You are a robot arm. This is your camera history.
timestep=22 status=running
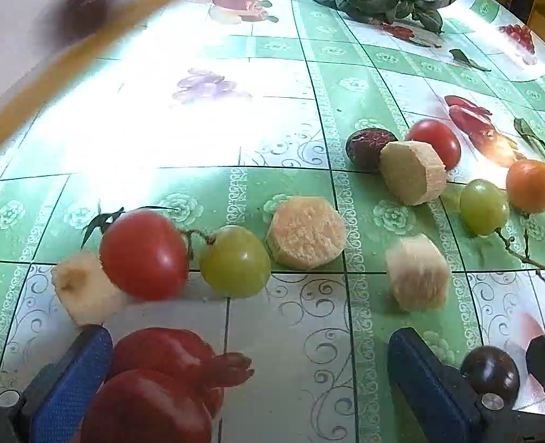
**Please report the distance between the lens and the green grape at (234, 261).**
11.1 cm

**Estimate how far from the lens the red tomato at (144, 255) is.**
10.6 cm

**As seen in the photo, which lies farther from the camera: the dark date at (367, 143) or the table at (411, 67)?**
The table

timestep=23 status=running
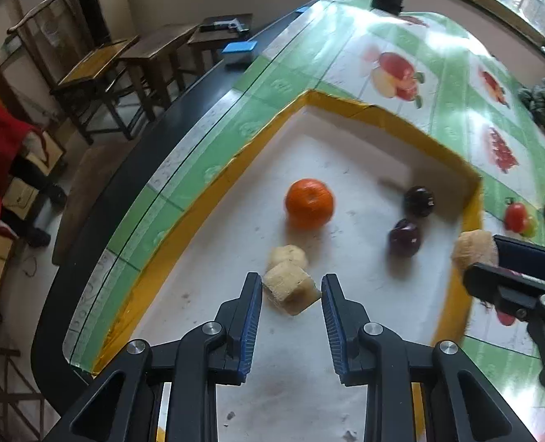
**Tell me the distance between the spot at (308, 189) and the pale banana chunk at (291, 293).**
8.2 cm

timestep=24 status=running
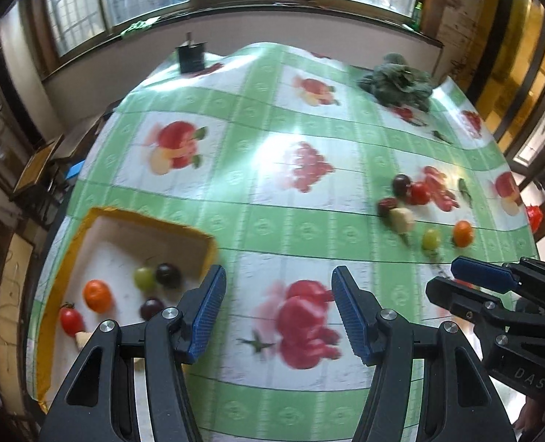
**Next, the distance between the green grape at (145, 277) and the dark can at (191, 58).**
39.7 cm

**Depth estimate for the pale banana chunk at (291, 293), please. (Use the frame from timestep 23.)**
11.2 cm

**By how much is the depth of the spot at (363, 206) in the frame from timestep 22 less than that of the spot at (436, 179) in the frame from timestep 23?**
5.2 cm

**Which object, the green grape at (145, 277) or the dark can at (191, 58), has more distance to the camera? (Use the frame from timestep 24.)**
The dark can

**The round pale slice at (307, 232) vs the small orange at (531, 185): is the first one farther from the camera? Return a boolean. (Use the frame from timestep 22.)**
False

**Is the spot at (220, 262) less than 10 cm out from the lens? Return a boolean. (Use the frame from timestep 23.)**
False

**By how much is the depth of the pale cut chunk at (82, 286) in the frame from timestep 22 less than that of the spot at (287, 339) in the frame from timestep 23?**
6.6 cm

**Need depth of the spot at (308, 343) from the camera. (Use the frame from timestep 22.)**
11.2 cm

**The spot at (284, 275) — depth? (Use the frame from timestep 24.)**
22.1 cm

